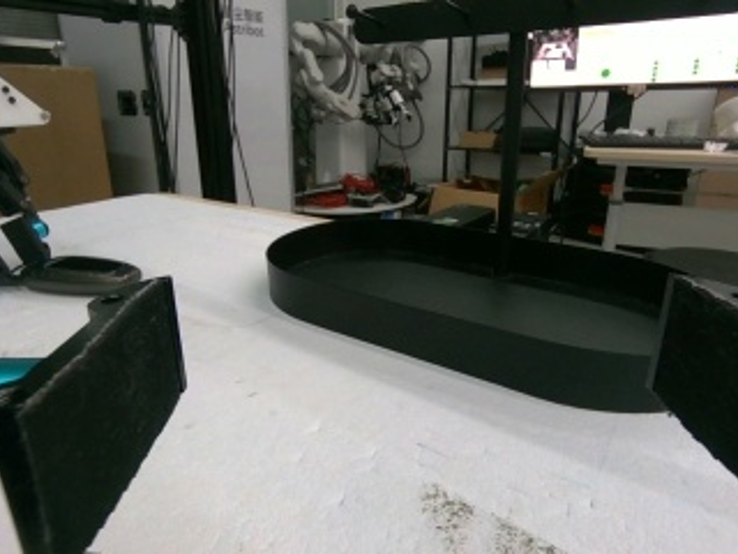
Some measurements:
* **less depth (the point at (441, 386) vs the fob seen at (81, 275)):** the point at (441, 386)
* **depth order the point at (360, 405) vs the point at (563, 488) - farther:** the point at (360, 405)
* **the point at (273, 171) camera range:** 270 cm
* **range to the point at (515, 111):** 34 cm
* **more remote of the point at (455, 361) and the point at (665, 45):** the point at (665, 45)
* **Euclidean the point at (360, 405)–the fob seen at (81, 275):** 25 cm
